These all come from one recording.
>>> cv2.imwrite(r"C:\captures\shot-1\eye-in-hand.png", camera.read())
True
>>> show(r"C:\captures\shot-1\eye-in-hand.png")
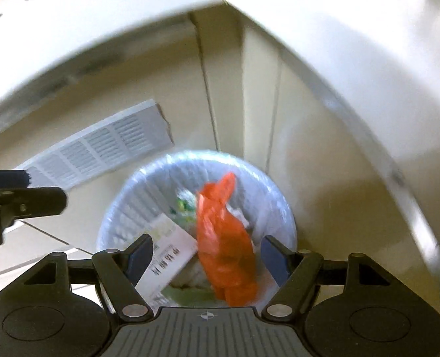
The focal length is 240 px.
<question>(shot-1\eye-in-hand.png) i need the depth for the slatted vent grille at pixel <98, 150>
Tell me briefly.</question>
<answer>Maybe 27.0 centimetres.</answer>
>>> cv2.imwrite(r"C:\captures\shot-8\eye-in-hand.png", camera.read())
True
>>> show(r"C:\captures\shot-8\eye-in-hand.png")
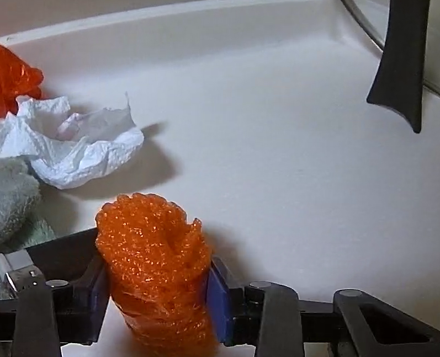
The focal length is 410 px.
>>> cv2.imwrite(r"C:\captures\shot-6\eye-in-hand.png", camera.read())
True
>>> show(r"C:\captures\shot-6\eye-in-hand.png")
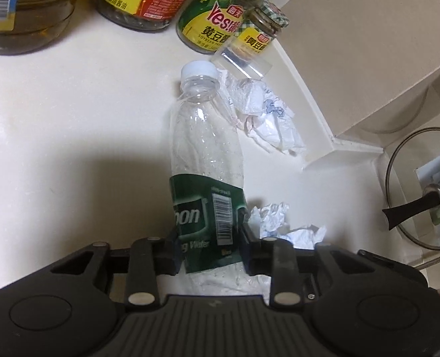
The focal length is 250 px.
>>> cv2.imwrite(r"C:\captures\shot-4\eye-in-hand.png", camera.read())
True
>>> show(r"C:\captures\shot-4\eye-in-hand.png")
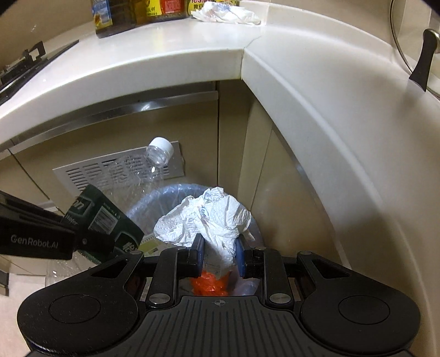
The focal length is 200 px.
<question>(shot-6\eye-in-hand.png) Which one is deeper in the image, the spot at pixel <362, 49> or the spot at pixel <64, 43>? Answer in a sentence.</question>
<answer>The spot at pixel <362, 49> sits farther back.</answer>
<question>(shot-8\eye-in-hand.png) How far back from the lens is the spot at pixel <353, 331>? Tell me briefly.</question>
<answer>About 7.5 centimetres from the camera.</answer>
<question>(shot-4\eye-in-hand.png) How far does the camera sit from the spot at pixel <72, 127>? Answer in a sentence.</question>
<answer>It's 22.3 centimetres away.</answer>
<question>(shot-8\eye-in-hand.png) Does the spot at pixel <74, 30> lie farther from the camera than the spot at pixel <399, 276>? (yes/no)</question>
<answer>Yes</answer>
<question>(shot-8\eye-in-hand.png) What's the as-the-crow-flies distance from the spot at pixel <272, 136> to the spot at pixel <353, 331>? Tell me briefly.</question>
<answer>Around 23.5 centimetres.</answer>
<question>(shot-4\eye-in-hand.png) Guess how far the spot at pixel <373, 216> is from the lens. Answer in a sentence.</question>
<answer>I'd say 7.4 centimetres.</answer>
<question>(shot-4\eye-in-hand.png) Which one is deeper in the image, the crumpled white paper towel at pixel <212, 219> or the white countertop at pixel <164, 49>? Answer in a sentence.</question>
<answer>My answer is the white countertop.</answer>
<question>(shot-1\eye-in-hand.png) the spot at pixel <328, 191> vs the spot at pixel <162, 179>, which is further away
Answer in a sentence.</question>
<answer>The farther one is the spot at pixel <162, 179>.</answer>
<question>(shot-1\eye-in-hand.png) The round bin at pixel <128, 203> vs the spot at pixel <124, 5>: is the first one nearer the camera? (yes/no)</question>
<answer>No</answer>
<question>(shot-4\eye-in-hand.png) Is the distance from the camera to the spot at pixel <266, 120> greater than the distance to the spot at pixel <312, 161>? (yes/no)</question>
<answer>Yes</answer>
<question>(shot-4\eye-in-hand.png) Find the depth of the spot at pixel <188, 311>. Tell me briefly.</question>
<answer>Maybe 5.1 centimetres.</answer>
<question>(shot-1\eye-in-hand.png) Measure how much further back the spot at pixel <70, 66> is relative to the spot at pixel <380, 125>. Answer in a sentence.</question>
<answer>My estimate is 8.3 centimetres.</answer>
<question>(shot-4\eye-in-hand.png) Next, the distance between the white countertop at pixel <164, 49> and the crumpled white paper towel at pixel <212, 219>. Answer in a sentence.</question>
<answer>It comes to 19.1 centimetres.</answer>
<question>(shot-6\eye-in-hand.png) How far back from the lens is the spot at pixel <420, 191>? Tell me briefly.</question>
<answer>Roughly 54.0 centimetres.</answer>
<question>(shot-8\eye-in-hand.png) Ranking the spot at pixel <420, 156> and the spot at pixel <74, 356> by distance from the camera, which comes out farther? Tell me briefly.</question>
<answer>the spot at pixel <420, 156></answer>
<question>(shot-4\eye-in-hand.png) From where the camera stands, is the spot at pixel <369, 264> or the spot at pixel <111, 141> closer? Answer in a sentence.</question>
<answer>The nearer one is the spot at pixel <369, 264>.</answer>
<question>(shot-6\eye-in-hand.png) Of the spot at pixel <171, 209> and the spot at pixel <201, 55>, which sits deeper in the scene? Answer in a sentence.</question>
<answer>The spot at pixel <201, 55> is further.</answer>
